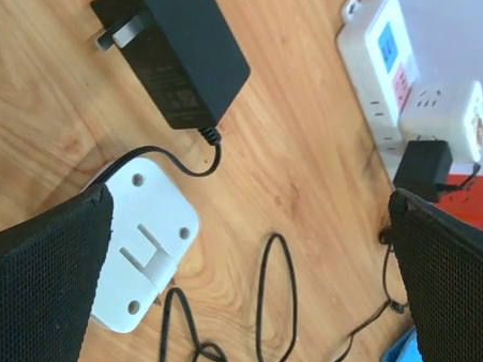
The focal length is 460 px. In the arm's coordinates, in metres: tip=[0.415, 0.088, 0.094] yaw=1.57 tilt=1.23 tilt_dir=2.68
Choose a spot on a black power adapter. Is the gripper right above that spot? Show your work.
Black power adapter: at (174, 39)
Spot straight below the gripper: (92, 194)
Gap right in the image ≈ 0.013 m
Gap up in the image ≈ 0.067 m
Image right, in the arm's axes = (cos(yaw), sin(yaw)) = (cos(1.57), sin(1.57)) = (0.001, 1.000)
Image up, in the arm's axes = (-sin(yaw), cos(yaw)) = (-1.000, 0.001)
Move = gap right · image right + gap up · image up = 0.013 · (0.001, 1.000) + 0.067 · (-1.000, 0.001) = (-0.067, 0.013) m
New position = tip + move = (0.415, 0.088) + (-0.067, 0.013) = (0.348, 0.101) m
Distance to move = √((-0.067)² + 0.013²) = 0.068 m
Lined up (within 0.02 m)? 0.068 ≥ 0.02, so no
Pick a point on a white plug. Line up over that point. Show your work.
White plug: at (147, 242)
Spot straight below the gripper: (92, 194)
Gap right in the image ≈ 0.019 m
Gap up in the image ≈ -0.021 m
Image right, in the arm's axes = (cos(yaw), sin(yaw)) = (cos(1.57), sin(1.57)) = (0.001, 1.000)
Image up, in the arm's axes = (-sin(yaw), cos(yaw)) = (-1.000, 0.001)
Move = gap right · image right + gap up · image up = 0.019 · (0.001, 1.000) + (-0.021) · (-1.000, 0.001) = (0.021, 0.019) m
New position = tip + move = (0.415, 0.088) + (0.021, 0.019) = (0.436, 0.107) m
Distance to move = √(0.021² + 0.019²) = 0.028 m
Already lined up (within 0.02 m)? 0.028 ≥ 0.02, so no
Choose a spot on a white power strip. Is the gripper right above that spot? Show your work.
White power strip: at (382, 71)
Spot straight below the gripper: (92, 194)
Gap right in the image ≈ 0.240 m
Gap up in the image ≈ 0.106 m
Image right, in the arm's axes = (cos(yaw), sin(yaw)) = (cos(1.57), sin(1.57)) = (0.001, 1.000)
Image up, in the arm's axes = (-sin(yaw), cos(yaw)) = (-1.000, 0.001)
Move = gap right · image right + gap up · image up = 0.240 · (0.001, 1.000) + 0.106 · (-1.000, 0.001) = (-0.106, 0.240) m
New position = tip + move = (0.415, 0.088) + (-0.106, 0.240) = (0.309, 0.328) m
Distance to move = √((-0.106)² + 0.240²) = 0.262 m
Lined up (within 0.02 m)? 0.262 ≥ 0.02, so no
